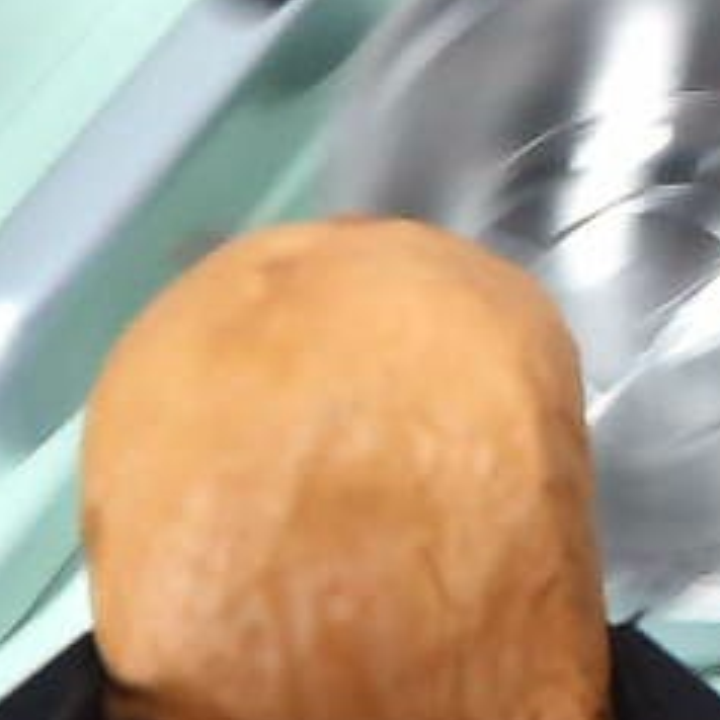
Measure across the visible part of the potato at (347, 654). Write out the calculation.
Physical size ≈ 4.2 cm
Edges: (107, 666), (608, 643)
Size in the image = √((608 − 107)² + (666 − 643)²) = 502 px
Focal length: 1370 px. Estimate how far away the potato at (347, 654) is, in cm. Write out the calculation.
Distance from the camera = focal length × physical size ÷ size in the image = 1370 × 4.2 ÷ 502 = 11.5 cm
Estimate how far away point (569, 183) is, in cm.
32.9
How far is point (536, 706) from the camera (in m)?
0.109
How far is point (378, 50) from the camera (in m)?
0.273
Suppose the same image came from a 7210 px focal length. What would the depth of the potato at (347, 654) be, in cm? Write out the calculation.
Distance from the camera = focal length × physical size ÷ size in the image = 7210 × 4.2 ÷ 502 = 60.3 cm
